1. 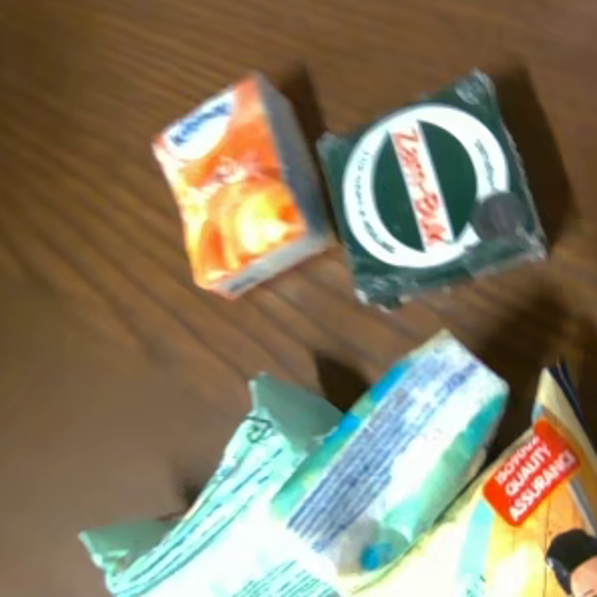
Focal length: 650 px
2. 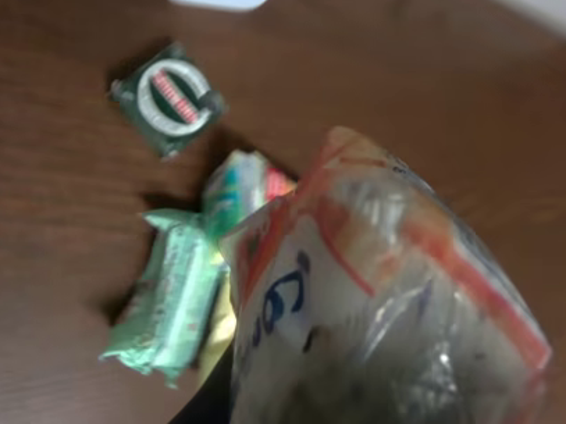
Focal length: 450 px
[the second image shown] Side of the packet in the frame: left.
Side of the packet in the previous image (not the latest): right.
